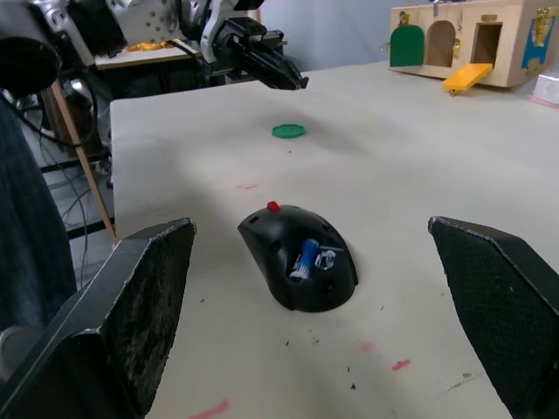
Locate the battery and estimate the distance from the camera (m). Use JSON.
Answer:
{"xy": [304, 259], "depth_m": 0.219}

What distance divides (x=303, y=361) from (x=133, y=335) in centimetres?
13.6

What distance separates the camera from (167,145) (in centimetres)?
47.5

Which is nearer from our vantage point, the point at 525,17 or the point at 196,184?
the point at 196,184

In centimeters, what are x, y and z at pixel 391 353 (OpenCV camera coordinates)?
(6.0, 7.7, 18.0)

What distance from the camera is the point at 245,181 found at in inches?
14.26

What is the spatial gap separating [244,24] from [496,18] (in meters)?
0.426

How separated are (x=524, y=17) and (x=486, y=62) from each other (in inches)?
3.41

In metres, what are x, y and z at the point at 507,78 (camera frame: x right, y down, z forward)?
(0.371, -0.209, 0.544)

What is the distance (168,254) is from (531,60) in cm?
68.2

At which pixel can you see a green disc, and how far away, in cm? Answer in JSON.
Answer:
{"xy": [287, 131], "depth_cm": 47.5}

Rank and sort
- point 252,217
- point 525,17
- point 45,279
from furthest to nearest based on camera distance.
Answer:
point 45,279 → point 525,17 → point 252,217

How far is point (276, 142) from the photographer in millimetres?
449

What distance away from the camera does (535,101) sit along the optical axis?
52.8 centimetres

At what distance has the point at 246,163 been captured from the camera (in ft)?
1.311

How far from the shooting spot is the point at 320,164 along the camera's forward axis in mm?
384

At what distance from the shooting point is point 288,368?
177mm

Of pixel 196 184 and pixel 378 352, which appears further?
pixel 196 184

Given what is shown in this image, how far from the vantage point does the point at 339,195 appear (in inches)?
12.73
